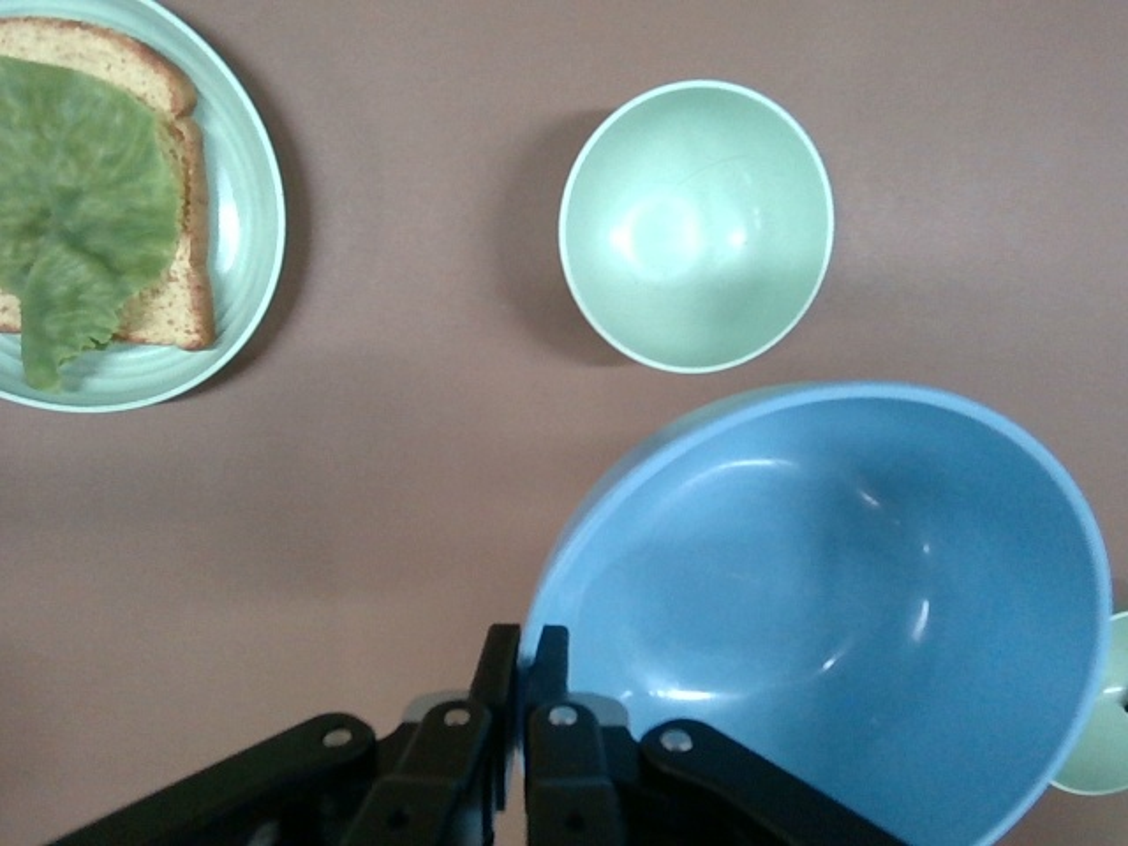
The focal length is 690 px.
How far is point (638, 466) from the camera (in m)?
0.134
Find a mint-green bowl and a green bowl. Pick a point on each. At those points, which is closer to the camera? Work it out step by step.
Mint-green bowl: at (698, 207), depth ≈ 36.5 cm
Green bowl: at (1095, 771), depth ≈ 44.4 cm
Compare the depths: 36.5 < 44.4
Closer: mint-green bowl
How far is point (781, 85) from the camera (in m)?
0.367
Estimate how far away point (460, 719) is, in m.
0.117
